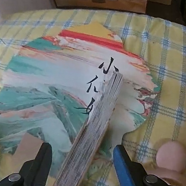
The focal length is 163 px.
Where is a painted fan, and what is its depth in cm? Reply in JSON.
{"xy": [59, 88], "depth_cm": 18.2}
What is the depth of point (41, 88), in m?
0.186
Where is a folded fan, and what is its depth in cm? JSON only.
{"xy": [86, 154], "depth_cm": 14.6}
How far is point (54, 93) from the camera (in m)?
0.180
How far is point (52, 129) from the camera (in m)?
0.165
